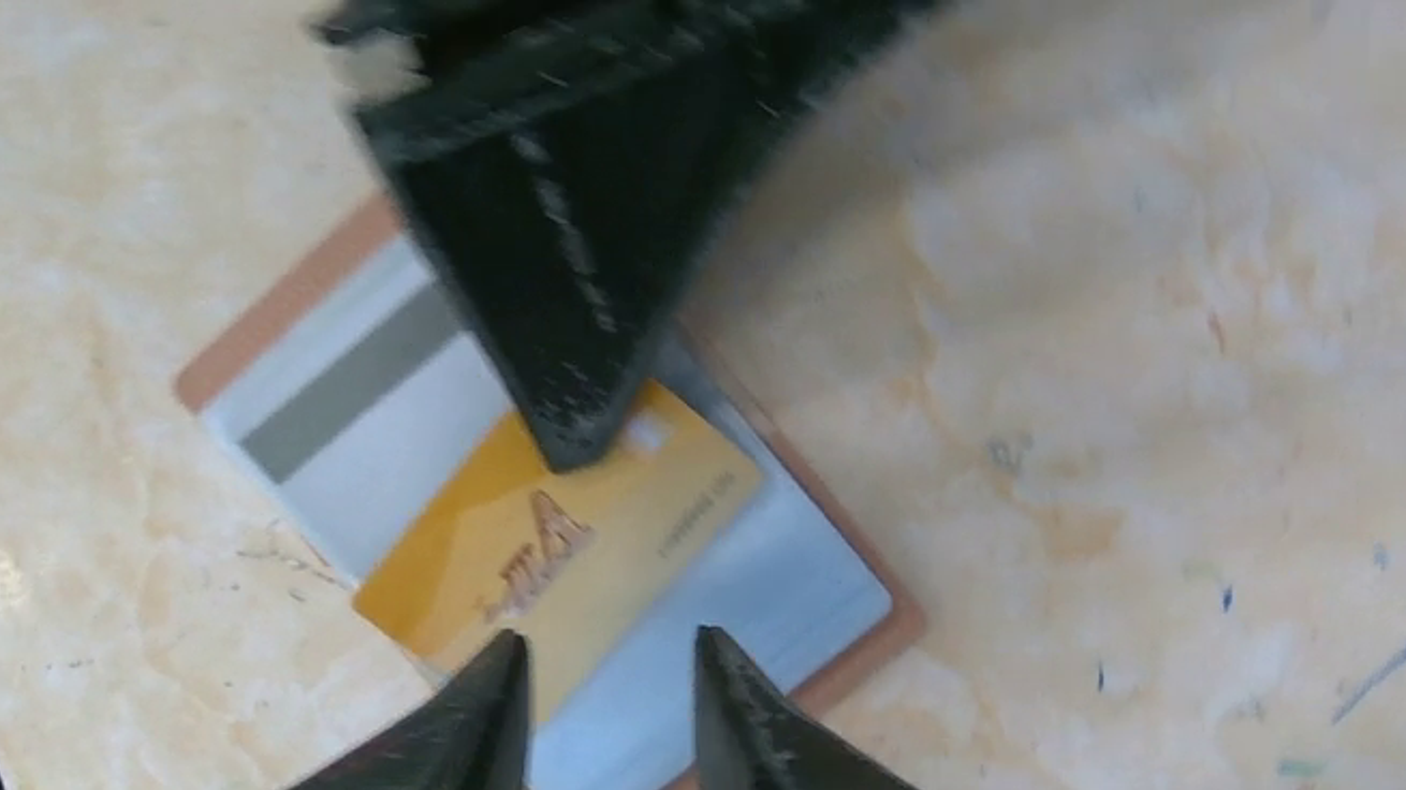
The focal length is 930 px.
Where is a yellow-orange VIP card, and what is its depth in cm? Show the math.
Position in the image: (537, 552)
Opposite edges: (435, 666), (679, 400)
Apparent size = sqrt((679 - 435)^2 + (666 - 400)^2) = 361 px
Physical size: about 8.4 cm
Depth = focal length * physical size / apparent size = 930 * 8.4 / 361 = 21.6 cm
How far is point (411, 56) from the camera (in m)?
0.133
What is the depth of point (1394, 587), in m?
0.213
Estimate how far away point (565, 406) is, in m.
0.181
